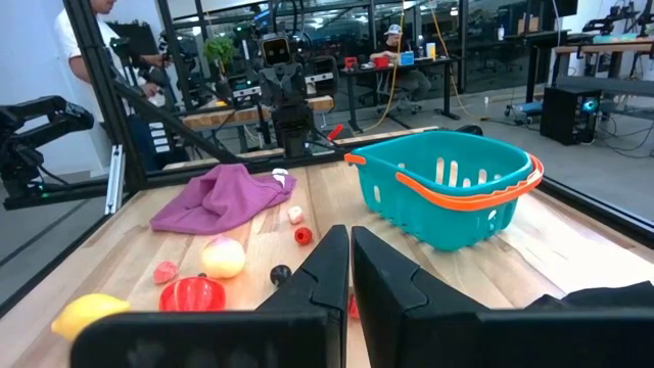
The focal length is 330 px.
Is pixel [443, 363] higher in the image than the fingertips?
no
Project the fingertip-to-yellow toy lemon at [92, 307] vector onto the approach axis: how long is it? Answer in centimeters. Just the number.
16.2
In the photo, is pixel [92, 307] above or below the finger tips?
below
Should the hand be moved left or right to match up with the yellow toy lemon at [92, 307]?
left
